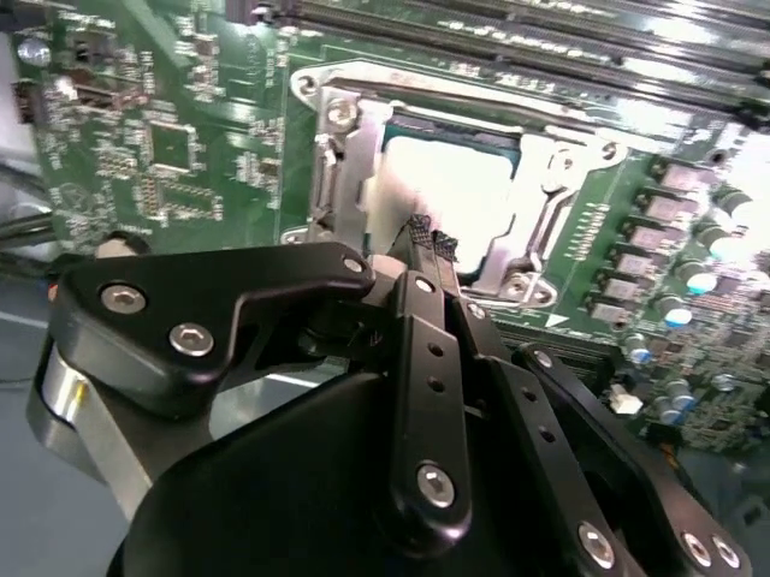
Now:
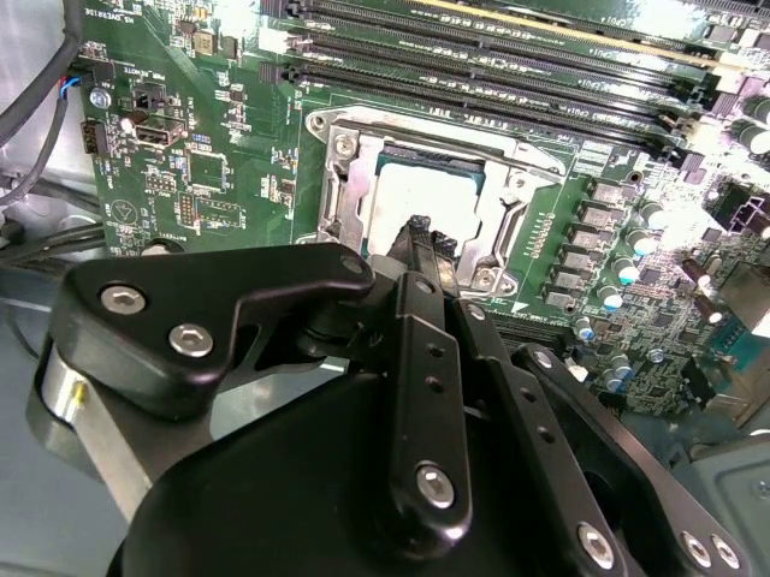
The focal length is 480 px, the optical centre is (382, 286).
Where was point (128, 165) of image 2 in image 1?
[76, 139]
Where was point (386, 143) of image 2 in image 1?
[395, 111]
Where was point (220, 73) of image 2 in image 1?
[182, 19]
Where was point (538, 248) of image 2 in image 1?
[584, 248]
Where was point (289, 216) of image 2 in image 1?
[273, 205]
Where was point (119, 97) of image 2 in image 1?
[59, 52]
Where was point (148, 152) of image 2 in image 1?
[98, 122]
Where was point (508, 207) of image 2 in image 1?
[550, 195]
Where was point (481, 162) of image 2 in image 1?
[517, 137]
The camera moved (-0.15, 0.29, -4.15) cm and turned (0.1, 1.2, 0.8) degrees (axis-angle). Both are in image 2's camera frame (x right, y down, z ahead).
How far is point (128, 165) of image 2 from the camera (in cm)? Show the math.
Same point in image 1: (76, 139)
Lens distortion: small
Corrected for the turn = (76, 139) rotated by (-0.1, -1.2, -0.8) degrees = (60, 142)
Shift in x = 60 - 128 = -68 px
Pixels from centre = 60 - 382 = -322 px
Depth = (focal length * move right - pixels from centre * move ahead) / shift = (480 * (-0.15) - (-322) * (-4.15)) / (-68) = (-72 - 1336.3) / (-68) = -1408.3 / (-68) = 20.7 cm
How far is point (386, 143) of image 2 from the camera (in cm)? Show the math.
Same point in image 1: (395, 111)
Lens distortion: small
Corrected for the turn = (395, 111) rotated by (-0.1, -1.2, -0.8) degrees = (383, 112)
Shift in y = 112 - 143 = -31 px
Pixels from centre = 112 - 286 = -174 px
Depth = (focal length * move down - pixels from centre * move ahead) / shift = (480 * 0.29 - (-174) * (-4.15)) / (-31) = (139.2 - 722.1) / (-31) = -582.9 / (-31) = 18.8 cm
